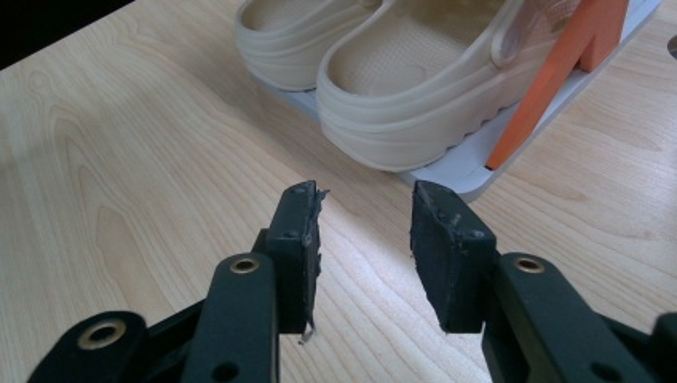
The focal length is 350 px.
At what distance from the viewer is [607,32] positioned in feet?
0.653

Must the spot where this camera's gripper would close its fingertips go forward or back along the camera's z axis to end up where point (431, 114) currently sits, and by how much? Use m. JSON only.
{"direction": "forward", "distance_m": 0.069}

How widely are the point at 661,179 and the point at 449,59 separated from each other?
13.6cm

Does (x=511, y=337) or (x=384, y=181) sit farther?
(x=384, y=181)

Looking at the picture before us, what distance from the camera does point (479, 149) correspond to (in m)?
0.212

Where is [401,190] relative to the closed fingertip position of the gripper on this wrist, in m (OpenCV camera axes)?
(0.031, -0.007, 0.106)

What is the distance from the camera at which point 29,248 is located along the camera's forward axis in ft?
0.816

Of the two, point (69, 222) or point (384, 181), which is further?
point (69, 222)

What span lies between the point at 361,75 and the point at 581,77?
147mm

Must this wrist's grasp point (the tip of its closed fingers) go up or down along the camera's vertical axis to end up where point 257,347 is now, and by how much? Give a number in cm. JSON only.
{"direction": "down", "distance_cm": 1.7}

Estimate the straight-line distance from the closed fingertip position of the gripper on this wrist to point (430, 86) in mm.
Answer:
94

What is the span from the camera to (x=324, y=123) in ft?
0.673

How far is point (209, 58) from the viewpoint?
0.348 metres

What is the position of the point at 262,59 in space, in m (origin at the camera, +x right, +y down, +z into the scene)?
(-0.055, -0.095, 0.252)

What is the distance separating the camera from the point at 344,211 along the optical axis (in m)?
0.218

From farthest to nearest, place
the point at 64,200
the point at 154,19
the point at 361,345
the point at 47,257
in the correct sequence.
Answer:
1. the point at 154,19
2. the point at 64,200
3. the point at 47,257
4. the point at 361,345

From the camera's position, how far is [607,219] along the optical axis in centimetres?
18.5

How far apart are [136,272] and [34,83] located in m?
0.320

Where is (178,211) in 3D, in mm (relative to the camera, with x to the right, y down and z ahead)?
(-112, 14, 243)

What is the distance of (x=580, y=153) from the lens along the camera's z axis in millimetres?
210

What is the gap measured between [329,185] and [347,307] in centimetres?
8.1

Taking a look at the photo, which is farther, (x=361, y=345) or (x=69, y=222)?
(x=69, y=222)

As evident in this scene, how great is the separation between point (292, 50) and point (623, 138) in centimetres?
22.0

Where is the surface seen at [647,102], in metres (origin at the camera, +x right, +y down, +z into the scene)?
(0.200, -0.057, 0.223)

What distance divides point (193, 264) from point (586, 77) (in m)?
0.282

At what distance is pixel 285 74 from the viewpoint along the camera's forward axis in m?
0.258

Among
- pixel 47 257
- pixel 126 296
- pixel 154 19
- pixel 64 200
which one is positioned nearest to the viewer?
pixel 126 296
